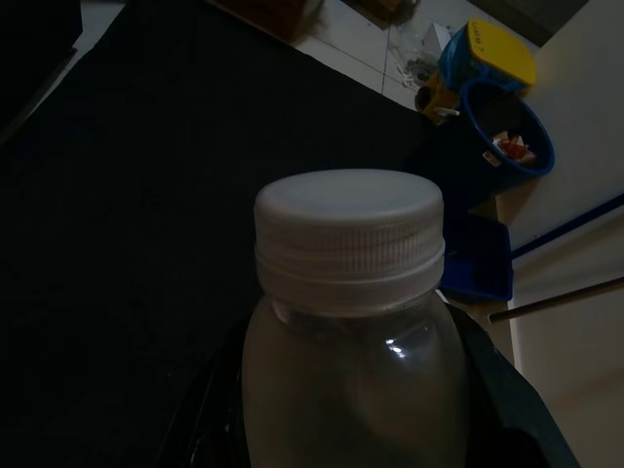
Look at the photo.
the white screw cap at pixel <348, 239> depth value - 6.2 cm
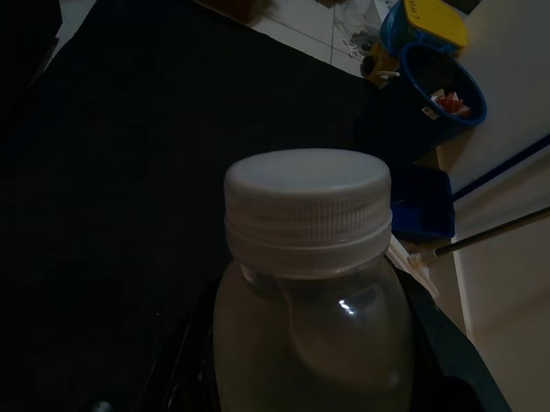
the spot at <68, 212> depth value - 37.8 cm
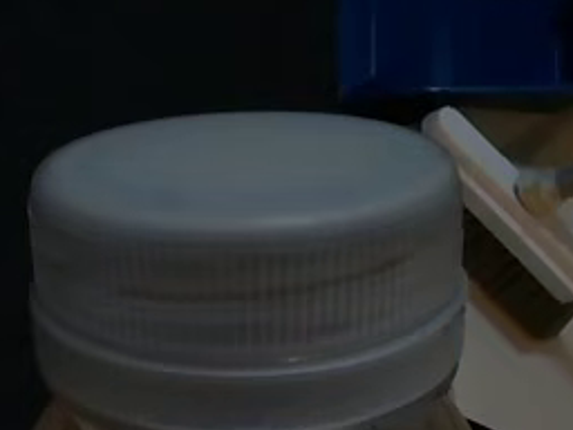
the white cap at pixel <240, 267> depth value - 5.8 cm
